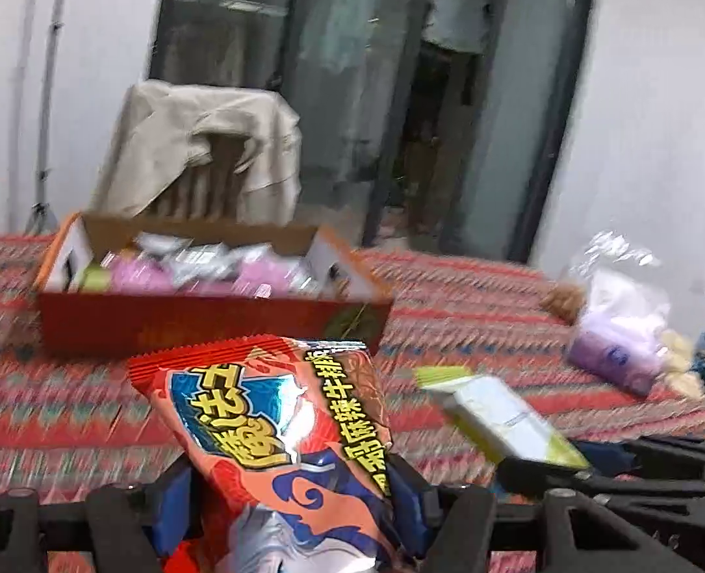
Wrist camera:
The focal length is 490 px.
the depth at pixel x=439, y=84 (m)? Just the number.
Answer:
3.43
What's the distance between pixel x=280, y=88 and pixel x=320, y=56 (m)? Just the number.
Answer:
0.51
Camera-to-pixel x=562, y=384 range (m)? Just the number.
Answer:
0.54
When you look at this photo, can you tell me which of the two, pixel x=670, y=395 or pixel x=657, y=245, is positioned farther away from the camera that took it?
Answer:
pixel x=657, y=245
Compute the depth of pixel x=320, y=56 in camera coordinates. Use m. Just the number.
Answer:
2.34
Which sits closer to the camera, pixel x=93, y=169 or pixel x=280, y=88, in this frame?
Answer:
pixel x=93, y=169
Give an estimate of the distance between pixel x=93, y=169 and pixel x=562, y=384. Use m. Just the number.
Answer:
1.77
